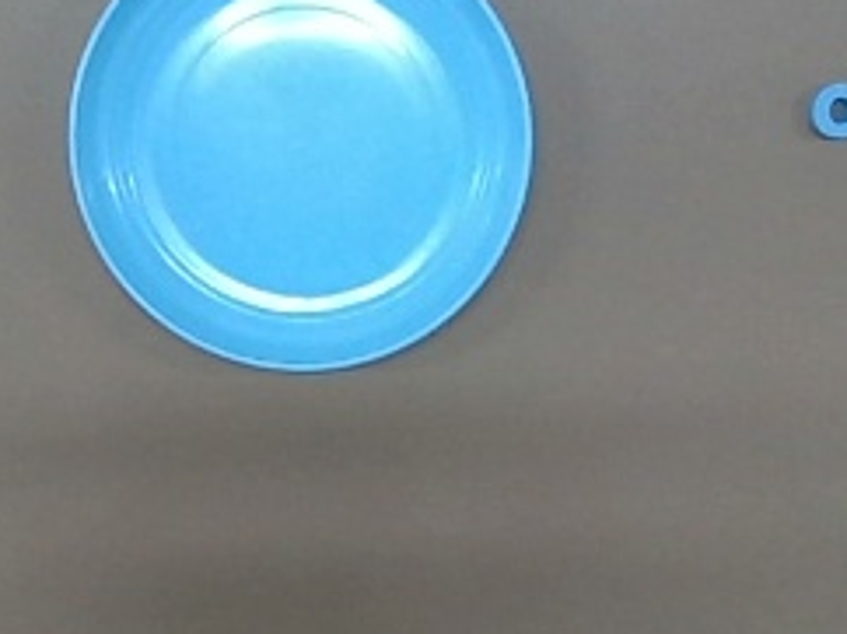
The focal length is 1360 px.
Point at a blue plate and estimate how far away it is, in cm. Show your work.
Position in the image: (306, 120)
Edge pixels: (71, 138), (530, 138)
Apparent size = 530 - 71 = 459 px
Real size ~ 19.6 cm
Distance = focal length * real size / apparent size = 1360 * 19.6 / 459 = 58.1 cm
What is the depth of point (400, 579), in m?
0.627
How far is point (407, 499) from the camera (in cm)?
62.3
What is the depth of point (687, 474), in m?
0.623
